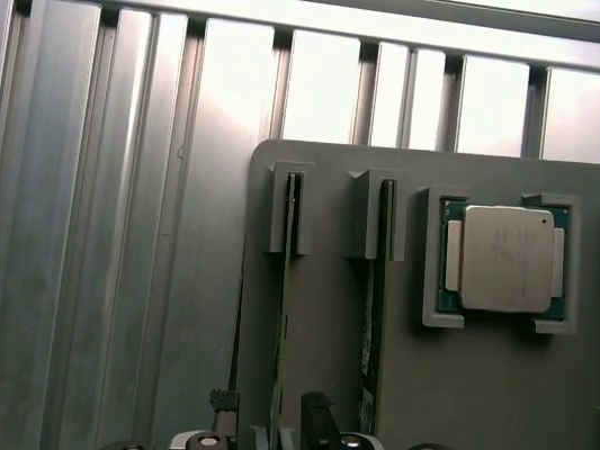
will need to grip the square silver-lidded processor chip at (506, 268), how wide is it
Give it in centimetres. Roughly 3.7 cm
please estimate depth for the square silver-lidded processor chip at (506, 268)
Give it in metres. Roughly 0.178 m
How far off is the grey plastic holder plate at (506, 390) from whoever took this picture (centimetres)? Roughly 19.0 cm
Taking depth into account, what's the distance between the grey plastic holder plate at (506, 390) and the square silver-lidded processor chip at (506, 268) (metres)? Roughly 0.056 m
